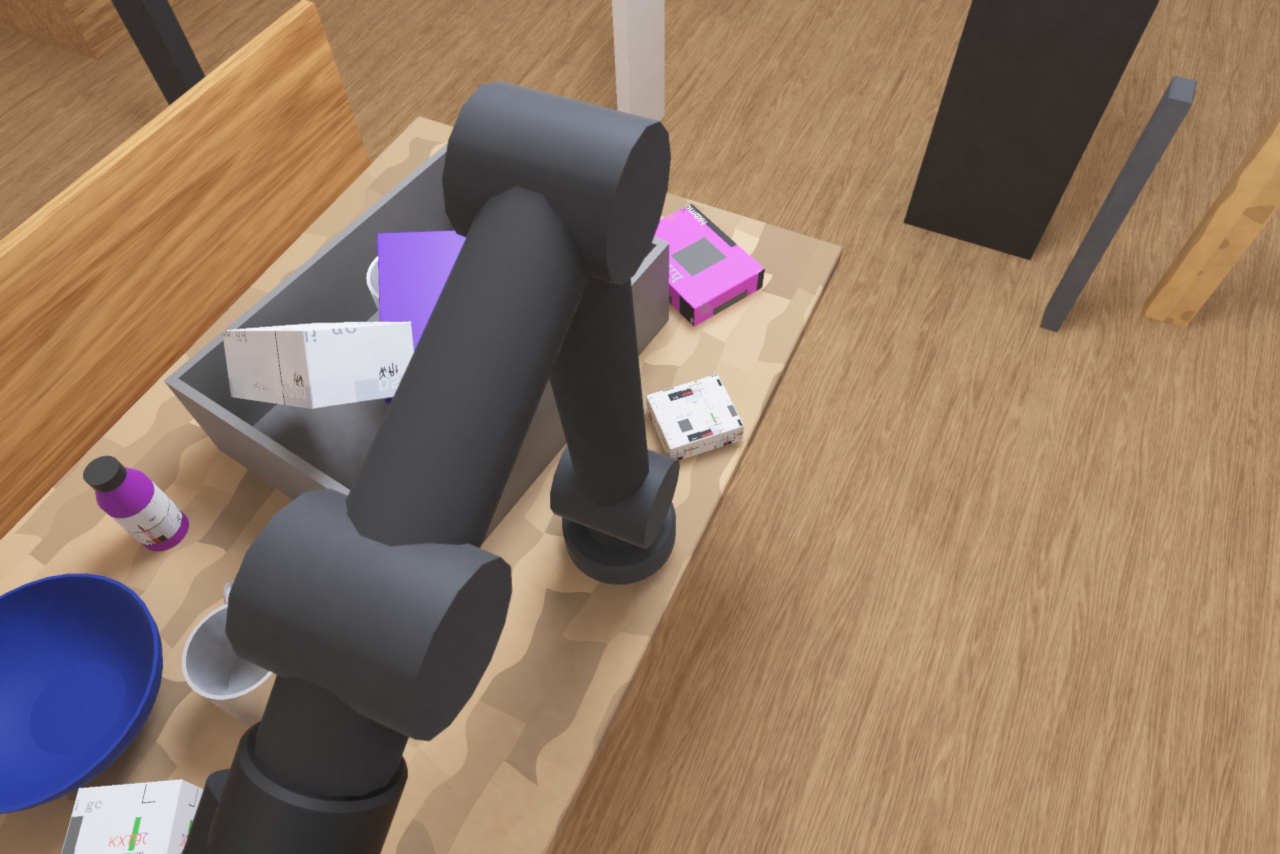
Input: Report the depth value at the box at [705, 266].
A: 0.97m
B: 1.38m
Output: A
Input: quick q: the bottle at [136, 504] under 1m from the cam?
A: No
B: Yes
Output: B
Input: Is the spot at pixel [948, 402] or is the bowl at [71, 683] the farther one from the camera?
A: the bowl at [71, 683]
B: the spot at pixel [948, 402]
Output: B
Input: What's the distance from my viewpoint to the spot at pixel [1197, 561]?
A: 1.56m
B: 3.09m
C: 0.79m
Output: A
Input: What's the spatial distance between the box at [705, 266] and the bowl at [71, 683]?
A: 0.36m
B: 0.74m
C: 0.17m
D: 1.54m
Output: B
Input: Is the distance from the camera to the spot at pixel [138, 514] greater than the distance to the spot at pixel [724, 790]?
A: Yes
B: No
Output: B
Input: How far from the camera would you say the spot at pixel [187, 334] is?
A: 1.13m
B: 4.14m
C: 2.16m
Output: A
